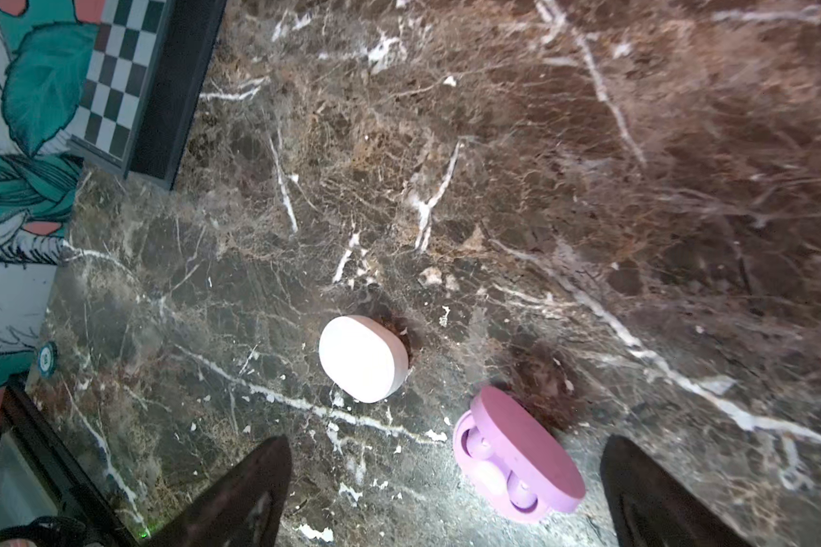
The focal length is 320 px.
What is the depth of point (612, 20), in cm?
18.0
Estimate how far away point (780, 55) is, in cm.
15.2
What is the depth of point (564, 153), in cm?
18.5
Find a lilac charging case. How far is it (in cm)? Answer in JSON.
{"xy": [522, 472], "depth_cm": 13.2}
